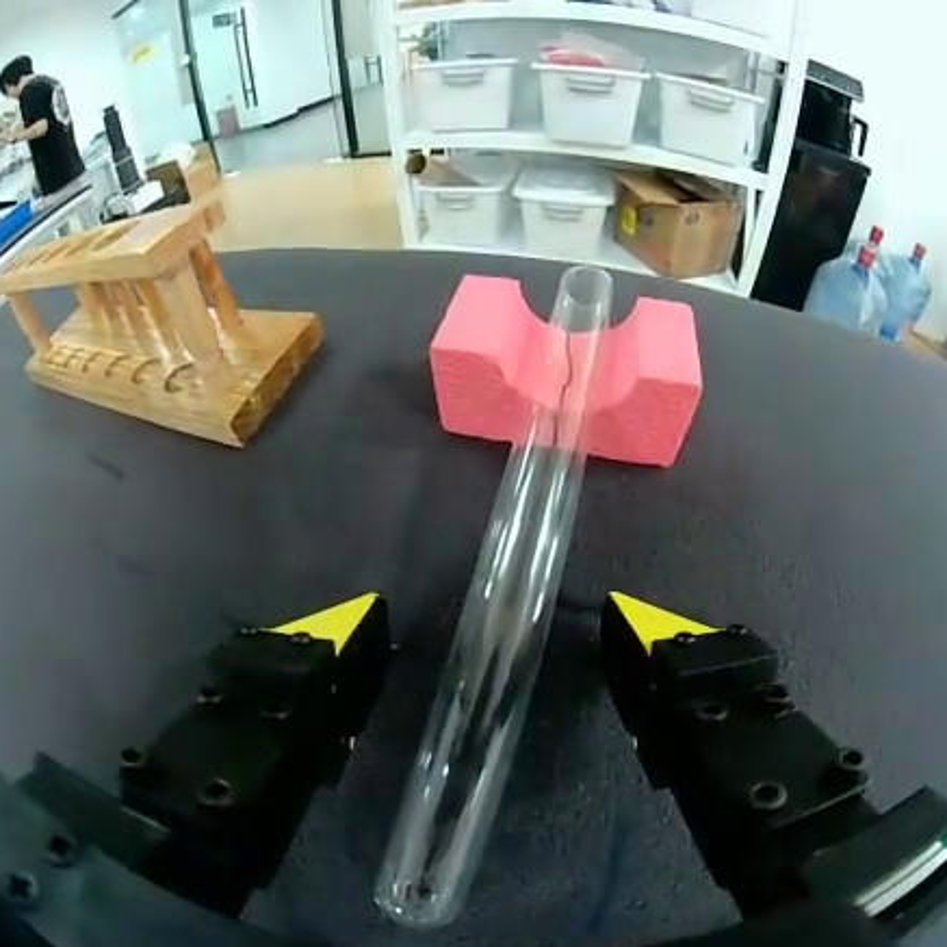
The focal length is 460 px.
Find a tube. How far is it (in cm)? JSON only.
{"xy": [475, 722], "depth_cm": 9.1}
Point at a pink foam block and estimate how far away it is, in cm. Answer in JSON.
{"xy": [488, 341], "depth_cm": 13.5}
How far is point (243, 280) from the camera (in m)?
0.236
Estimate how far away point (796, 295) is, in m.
1.380
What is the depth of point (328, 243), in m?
1.918
